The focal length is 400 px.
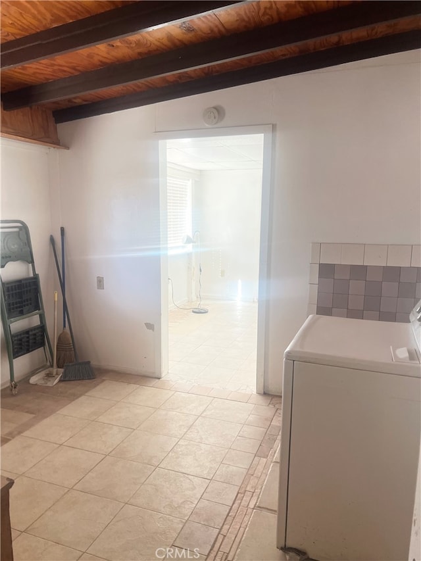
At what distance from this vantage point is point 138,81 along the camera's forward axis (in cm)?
264

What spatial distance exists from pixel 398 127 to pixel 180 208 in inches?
157

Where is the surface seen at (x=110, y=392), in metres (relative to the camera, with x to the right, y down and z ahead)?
(-0.84, 0.94, 3.32)

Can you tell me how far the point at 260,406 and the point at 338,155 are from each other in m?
1.97

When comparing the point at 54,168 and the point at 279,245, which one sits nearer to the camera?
the point at 279,245

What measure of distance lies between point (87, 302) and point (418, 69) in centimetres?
322

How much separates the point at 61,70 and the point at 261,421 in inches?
110

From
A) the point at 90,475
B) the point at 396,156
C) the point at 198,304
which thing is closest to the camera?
the point at 90,475

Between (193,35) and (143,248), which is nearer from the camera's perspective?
(193,35)

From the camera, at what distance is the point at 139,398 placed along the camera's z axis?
3236 mm

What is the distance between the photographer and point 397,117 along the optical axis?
266 centimetres

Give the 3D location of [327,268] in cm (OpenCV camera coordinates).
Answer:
(88, -9, 296)

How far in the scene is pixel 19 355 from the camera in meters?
3.42

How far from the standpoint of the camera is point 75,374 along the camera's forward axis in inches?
141

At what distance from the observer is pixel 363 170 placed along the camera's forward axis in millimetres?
2795

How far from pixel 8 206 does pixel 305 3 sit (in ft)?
8.67

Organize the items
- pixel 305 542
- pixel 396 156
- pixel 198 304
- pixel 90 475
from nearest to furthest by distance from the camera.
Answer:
pixel 305 542 → pixel 90 475 → pixel 396 156 → pixel 198 304

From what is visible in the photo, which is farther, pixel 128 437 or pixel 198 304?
pixel 198 304

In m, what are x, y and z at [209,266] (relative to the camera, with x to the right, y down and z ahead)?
(-0.02, -0.25, 6.82)

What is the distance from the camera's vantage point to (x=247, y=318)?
18.5ft

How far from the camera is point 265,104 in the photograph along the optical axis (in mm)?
2963

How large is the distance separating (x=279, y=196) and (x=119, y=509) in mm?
2305

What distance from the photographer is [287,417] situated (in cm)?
166
